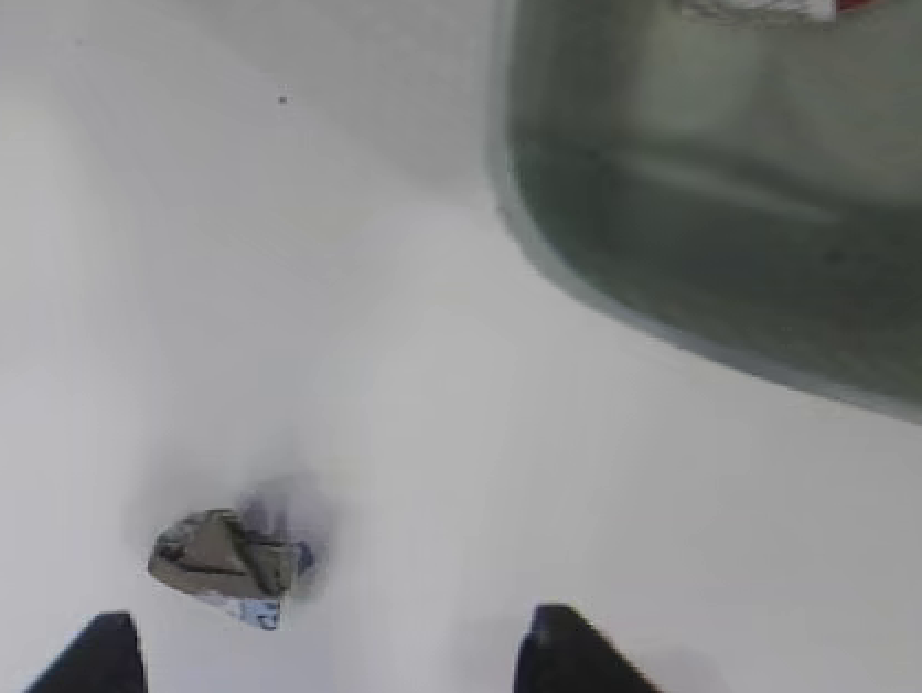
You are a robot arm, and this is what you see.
Operator: Where along the depth axis is the basket at (770, 215), counting from the camera? Use millimetres. Format: JSON
Robot: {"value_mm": 263}
Operator: Need the vertical delta between the gripper's pointing axis and the basket at (770, 215) in end-effector coordinates. Use millimetres. Format: JSON Positive means up.
Robot: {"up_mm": 8}
Operator: Looking at this frame, how far are the fingertips from the grey paper scrap at (223, 557)? Use millimetres. Format: JSON
Robot: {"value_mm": 134}
